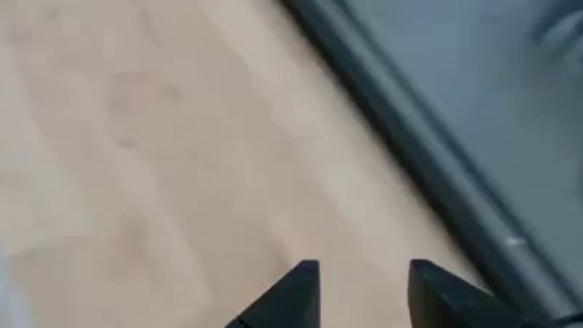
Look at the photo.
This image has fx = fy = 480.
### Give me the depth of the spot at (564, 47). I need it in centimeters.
252.4 cm

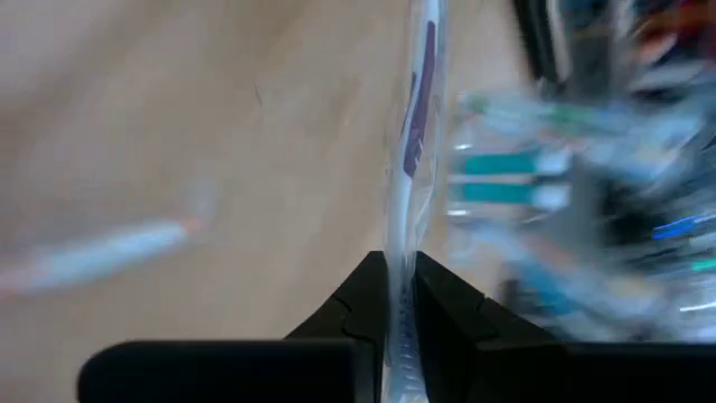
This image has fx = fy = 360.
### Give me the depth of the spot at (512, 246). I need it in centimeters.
34.8 cm

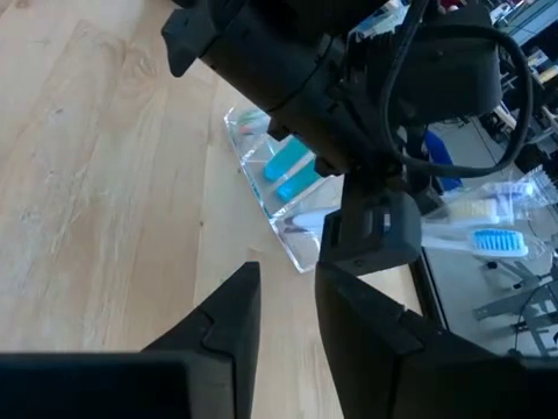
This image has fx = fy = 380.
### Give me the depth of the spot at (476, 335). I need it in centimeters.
247.7 cm

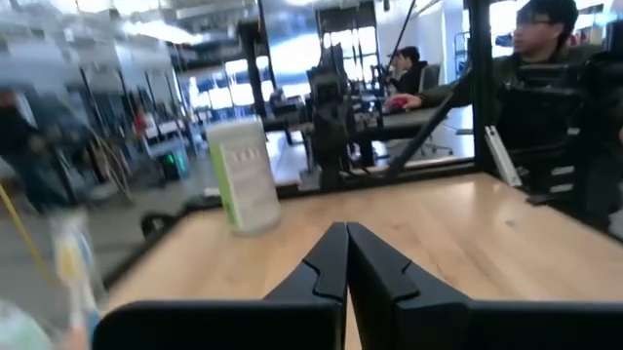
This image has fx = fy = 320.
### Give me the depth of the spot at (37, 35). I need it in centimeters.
385.1 cm

